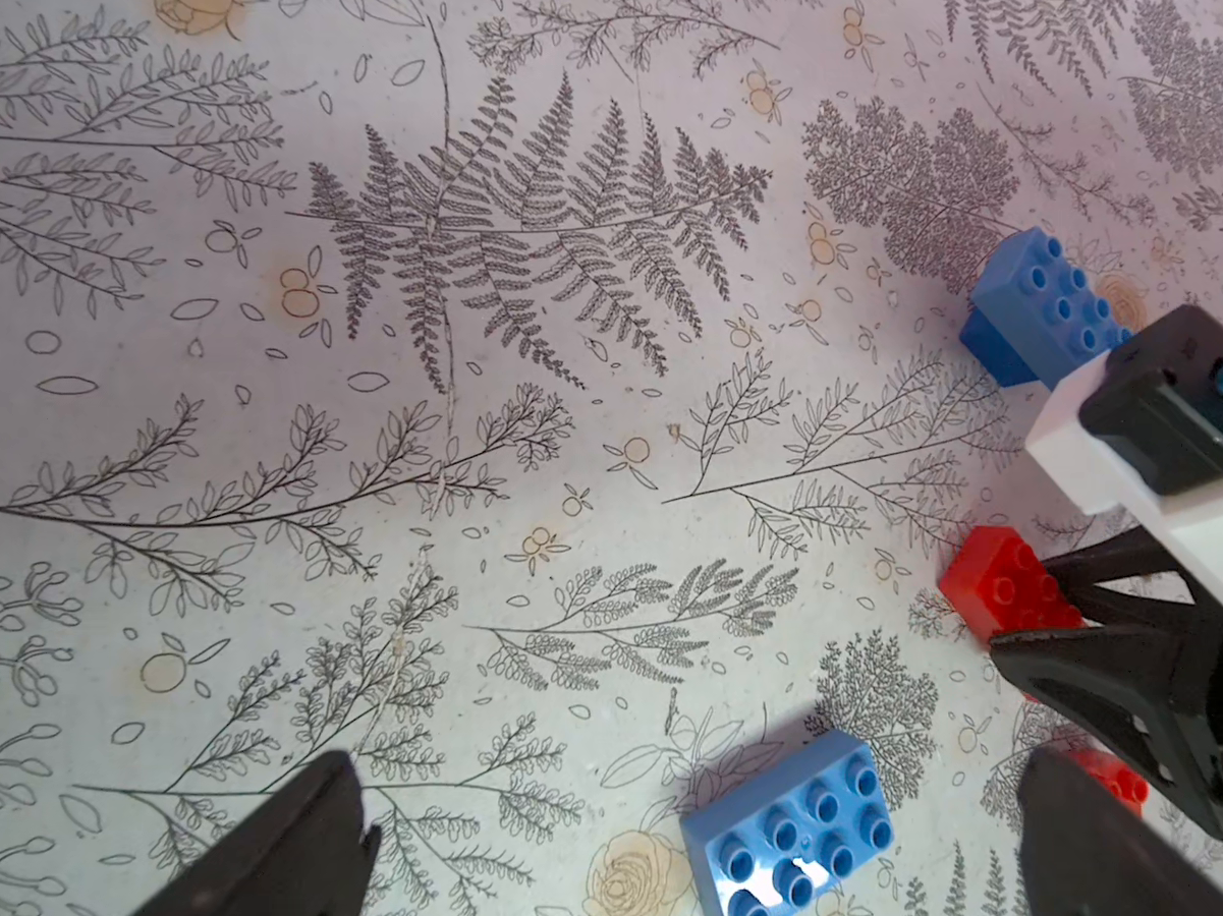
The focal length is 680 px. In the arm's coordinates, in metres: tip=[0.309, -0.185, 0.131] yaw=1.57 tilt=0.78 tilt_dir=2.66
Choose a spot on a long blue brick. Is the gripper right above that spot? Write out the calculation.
Long blue brick: pixel (791, 837)
Spot straight below the gripper: (533, 652)
Offset right in the picture ≈ 0.076 m
Offset up in the picture ≈ -0.052 m
Picture right, in the arm's axes = (cos(yaw), sin(yaw)) = (cos(1.57), sin(1.57)) = (0.001, 1.000)
Picture up, in the arm's axes = (-sin(yaw), cos(yaw)) = (-1.000, 0.001)
Move = offset right × picture right + offset up × picture up = 0.076 × (0.001, 1.000) + (-0.052) × (-1.000, 0.001) = (0.052, 0.076) m
Goal = tip + move = (0.309, -0.185) + (0.052, 0.076) = (0.361, -0.109) m
Length of the move = √(0.052² + 0.076²) = 0.092 m
Lined up (within 0.02 m)? 0.092 ≥ 0.02, so no
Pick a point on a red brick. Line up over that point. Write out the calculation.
Red brick: pixel (1005, 582)
Spot straight below the gripper: (533, 652)
Offset right in the picture ≈ 0.171 m
Offset up in the picture ≈ 0.015 m
Picture right, in the arm's axes = (cos(yaw), sin(yaw)) = (cos(1.57), sin(1.57)) = (0.001, 1.000)
Picture up, in the arm's axes = (-sin(yaw), cos(yaw)) = (-1.000, 0.001)
Move = offset right × picture right + offset up × picture up = 0.171 × (0.001, 1.000) + 0.015 × (-1.000, 0.001) = (-0.015, 0.171) m
Goal = tip + move = (0.309, -0.185) + (-0.015, 0.171) = (0.294, -0.014) m
Length of the move = √((-0.015)² + 0.171²) = 0.172 m
Already lined up (within 0.02 m)? 0.172 ≥ 0.02, so no
